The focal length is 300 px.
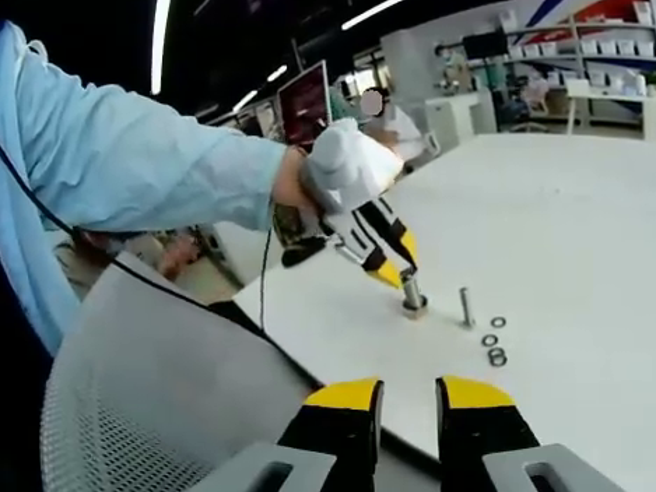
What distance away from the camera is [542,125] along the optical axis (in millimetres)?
3682

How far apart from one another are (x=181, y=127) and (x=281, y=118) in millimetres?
900

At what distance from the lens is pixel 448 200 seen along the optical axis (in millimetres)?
659

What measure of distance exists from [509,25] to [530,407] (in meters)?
6.853

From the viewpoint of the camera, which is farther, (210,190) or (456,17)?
(456,17)

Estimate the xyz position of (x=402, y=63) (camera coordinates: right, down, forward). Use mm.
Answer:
(1232, -3512, 4762)

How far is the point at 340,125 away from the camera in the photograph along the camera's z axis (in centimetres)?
23.3

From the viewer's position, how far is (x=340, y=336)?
405 mm

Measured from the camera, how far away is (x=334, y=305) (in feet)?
1.556

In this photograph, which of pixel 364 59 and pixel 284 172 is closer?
pixel 284 172

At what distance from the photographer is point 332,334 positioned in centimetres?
41.5

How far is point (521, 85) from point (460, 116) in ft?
6.418

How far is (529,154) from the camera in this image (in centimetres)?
75.2

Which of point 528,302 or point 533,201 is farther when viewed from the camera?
point 533,201

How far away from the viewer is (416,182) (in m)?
0.846

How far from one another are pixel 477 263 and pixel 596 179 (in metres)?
0.435

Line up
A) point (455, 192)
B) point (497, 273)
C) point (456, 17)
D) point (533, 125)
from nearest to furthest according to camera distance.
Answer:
point (497, 273), point (455, 192), point (533, 125), point (456, 17)

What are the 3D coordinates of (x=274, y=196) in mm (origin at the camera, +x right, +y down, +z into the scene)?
(-57, -52, 308)

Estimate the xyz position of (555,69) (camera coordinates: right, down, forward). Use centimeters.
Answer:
(406.7, -349.4, 360.0)

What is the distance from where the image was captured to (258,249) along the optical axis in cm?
256.9

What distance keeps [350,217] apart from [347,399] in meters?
0.234

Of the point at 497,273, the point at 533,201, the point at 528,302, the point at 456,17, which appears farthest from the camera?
the point at 456,17

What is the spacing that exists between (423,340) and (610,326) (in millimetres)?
235
